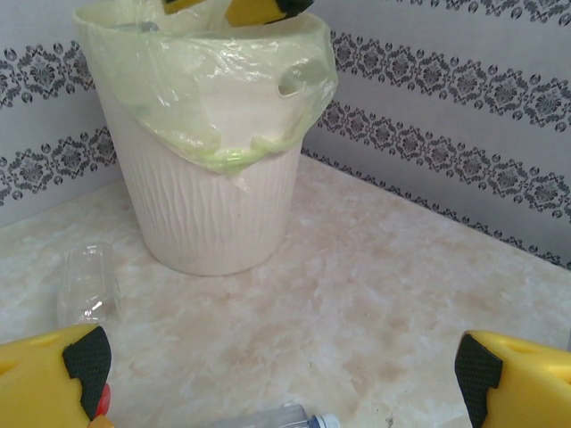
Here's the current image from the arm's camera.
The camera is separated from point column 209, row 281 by 46.8 cm.
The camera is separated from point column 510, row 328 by 43.8 cm.
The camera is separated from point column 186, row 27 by 49.0 cm.
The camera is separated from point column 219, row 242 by 42.9 cm.
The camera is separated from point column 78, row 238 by 51.6 cm.
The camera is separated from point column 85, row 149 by 57.3 cm.
